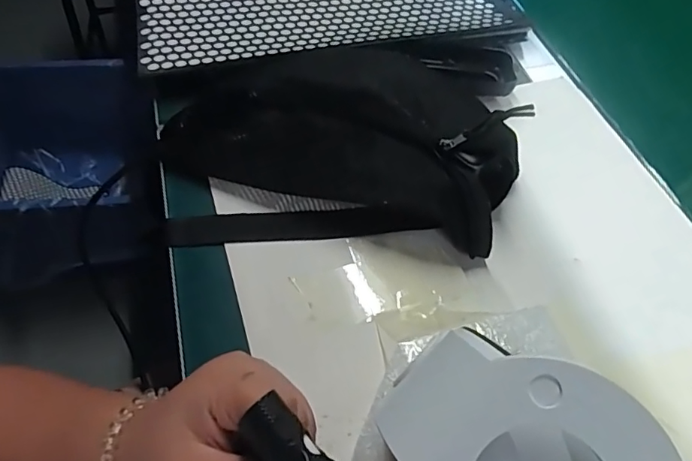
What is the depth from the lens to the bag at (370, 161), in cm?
37.9
